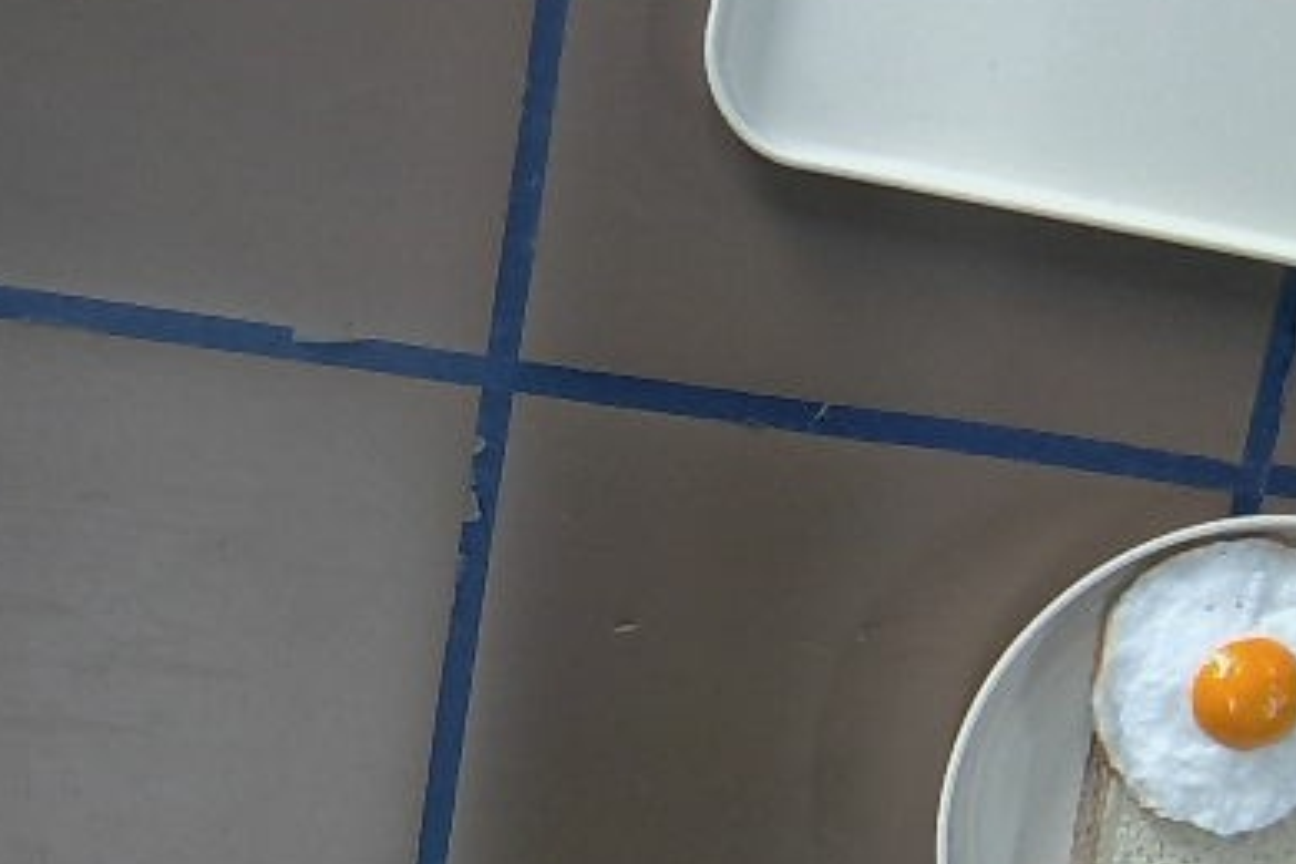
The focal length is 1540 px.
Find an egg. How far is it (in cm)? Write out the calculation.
Location: (1234, 689)
Edges: (1191, 822), (1284, 545)
Apparent size = √((1284 - 1191)² + (822 - 545)²) = 292 px
Actual size ≈ 9.0 cm
Depth = focal length × actual size / apparent size = 1540 × 9.0 / 292 = 47.5 cm
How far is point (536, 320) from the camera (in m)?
0.473
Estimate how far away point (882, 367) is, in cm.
47.8
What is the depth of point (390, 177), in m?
0.464
